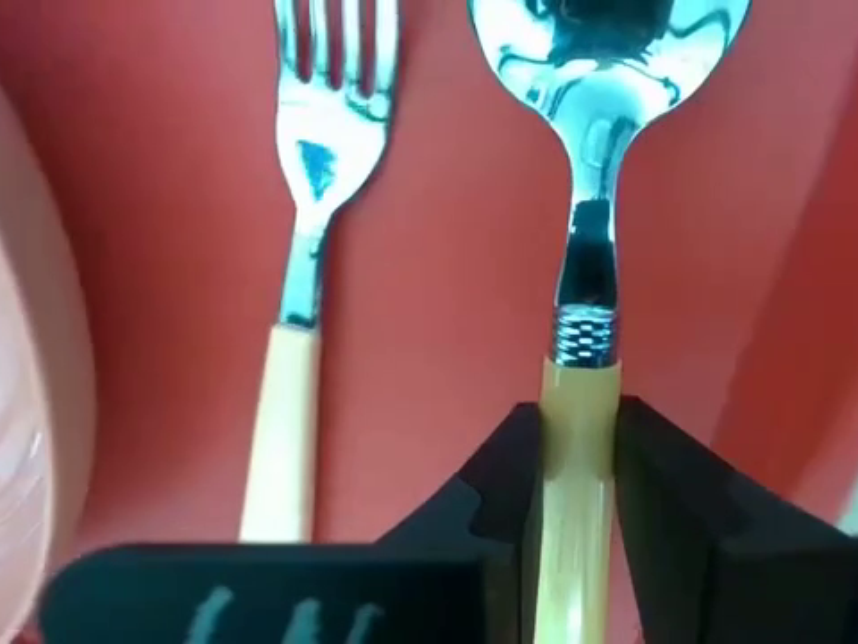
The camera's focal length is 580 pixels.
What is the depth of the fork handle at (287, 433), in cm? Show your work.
Real size ≈ 1.4 cm
Opposite edges: (254, 432), (315, 435)
Size in pixels = √((315 − 254)² + (435 − 432)²) = 61 px
Distance = focal length × real size ÷ size in pixels = 580 × 1.4 ÷ 61 = 13.3 cm
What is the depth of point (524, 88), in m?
0.095
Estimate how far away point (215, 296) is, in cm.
13.2
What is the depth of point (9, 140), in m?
0.103
